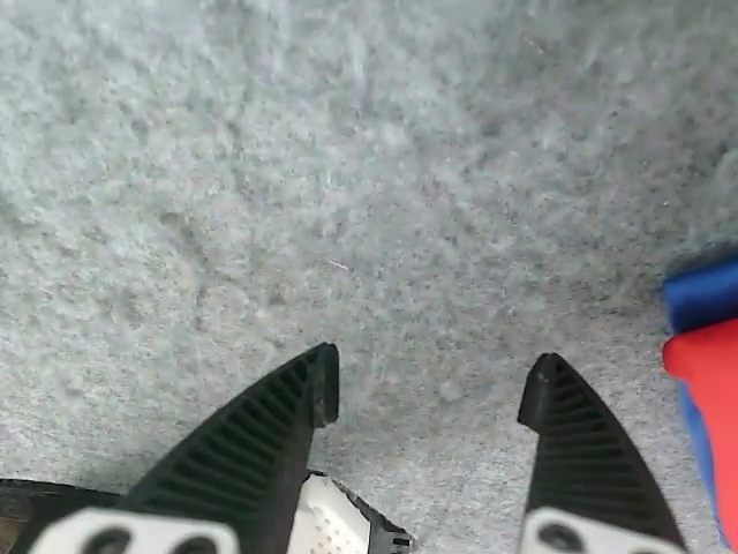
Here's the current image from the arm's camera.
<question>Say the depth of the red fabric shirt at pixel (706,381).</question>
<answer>~15.7 cm</answer>
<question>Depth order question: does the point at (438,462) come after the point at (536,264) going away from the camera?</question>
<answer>yes</answer>
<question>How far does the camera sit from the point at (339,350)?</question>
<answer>~20.9 cm</answer>
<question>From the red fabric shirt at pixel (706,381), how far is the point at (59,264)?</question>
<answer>~22.5 cm</answer>
